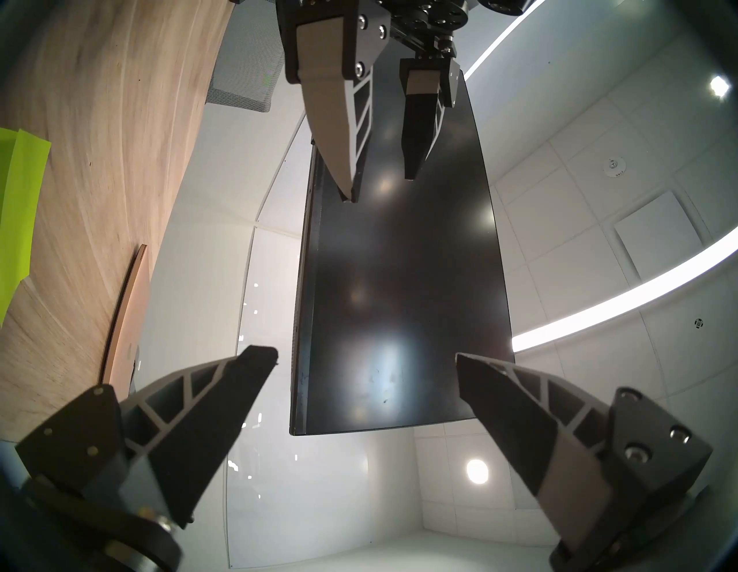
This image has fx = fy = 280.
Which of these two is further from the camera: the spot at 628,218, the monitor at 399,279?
The spot at 628,218.
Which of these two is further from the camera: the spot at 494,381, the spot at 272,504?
The spot at 272,504.
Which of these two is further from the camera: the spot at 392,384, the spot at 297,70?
The spot at 392,384.
